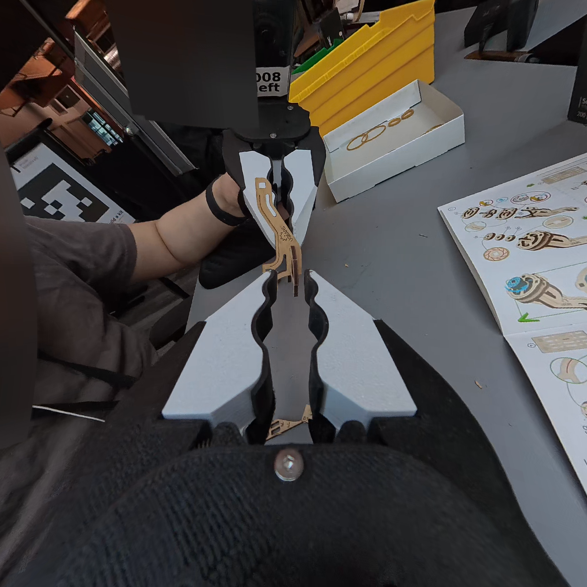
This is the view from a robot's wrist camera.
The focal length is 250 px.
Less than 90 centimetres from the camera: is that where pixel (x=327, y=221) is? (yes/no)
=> Yes.
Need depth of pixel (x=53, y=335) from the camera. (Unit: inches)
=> 11.4 inches.
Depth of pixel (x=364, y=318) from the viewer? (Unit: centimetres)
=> 9.6 centimetres.
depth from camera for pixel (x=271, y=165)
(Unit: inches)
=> 8.2 inches.
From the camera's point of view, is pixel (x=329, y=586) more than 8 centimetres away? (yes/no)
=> No.
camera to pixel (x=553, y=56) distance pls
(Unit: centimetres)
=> 31.3 centimetres.
